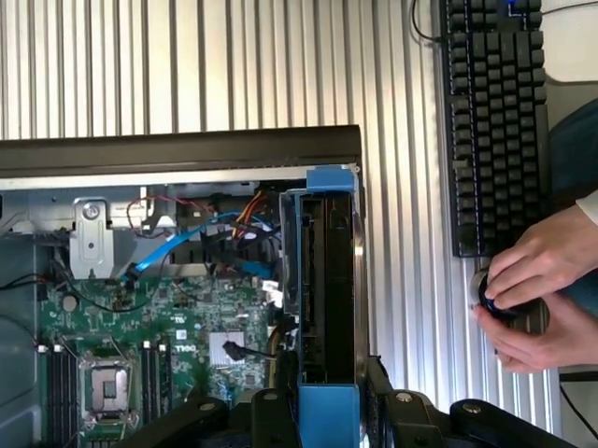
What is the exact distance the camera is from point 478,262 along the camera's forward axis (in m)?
0.496

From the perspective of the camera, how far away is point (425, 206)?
49.8 centimetres

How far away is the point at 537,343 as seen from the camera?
442 millimetres

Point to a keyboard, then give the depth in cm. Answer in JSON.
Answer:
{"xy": [495, 112], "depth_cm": 46.8}

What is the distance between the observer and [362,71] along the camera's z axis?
506mm

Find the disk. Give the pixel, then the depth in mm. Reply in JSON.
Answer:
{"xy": [327, 281], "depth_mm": 130}

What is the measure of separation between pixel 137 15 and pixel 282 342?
1.595 ft

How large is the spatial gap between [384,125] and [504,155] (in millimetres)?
157

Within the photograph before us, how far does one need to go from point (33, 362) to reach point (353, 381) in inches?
20.14

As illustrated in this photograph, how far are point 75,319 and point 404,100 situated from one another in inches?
20.93

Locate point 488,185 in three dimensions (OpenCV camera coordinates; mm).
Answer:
(238, -54, 458)

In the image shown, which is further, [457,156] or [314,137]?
[457,156]

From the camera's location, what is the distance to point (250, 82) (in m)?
0.509

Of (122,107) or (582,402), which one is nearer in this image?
(122,107)

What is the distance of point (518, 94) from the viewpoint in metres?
0.469

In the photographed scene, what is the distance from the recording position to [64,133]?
0.514 metres

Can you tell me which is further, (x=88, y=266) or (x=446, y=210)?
(x=446, y=210)

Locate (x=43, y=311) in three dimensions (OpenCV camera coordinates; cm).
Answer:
(-33.8, 11.0, 48.2)

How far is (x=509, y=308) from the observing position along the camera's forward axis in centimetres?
44.0
